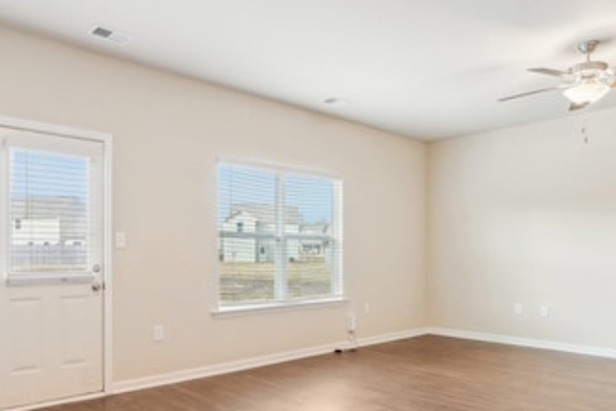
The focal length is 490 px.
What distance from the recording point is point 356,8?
346 centimetres

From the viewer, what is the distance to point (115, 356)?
3.85m

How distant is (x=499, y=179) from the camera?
6802mm

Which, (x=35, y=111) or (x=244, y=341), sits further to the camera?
(x=244, y=341)

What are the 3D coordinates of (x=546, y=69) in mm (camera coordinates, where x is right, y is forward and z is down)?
(1871, 4178, -1051)

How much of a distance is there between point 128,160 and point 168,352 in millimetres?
1742

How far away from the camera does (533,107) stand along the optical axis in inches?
230

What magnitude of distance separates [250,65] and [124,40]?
3.55ft

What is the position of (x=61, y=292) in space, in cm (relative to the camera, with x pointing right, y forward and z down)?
(-194, 362, 69)

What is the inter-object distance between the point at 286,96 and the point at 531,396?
3.65 m

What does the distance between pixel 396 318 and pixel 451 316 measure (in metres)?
0.89

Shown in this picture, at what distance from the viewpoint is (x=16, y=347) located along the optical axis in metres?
3.34

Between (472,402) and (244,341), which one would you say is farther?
(244,341)

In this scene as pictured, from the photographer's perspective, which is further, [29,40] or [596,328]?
[596,328]

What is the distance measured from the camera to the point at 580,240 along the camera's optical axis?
238 inches

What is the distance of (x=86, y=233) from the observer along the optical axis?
382 centimetres

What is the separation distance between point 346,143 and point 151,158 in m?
2.75

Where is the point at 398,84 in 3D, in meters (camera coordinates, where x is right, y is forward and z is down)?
(0.86, 5.01, -1.15)

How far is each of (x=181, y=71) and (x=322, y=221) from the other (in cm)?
245

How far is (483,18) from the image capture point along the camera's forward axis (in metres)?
3.63

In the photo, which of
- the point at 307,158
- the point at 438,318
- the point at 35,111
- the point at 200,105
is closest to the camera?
the point at 35,111

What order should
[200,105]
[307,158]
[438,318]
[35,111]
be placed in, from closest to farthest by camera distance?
[35,111] → [200,105] → [307,158] → [438,318]

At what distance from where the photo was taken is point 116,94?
4.10 meters
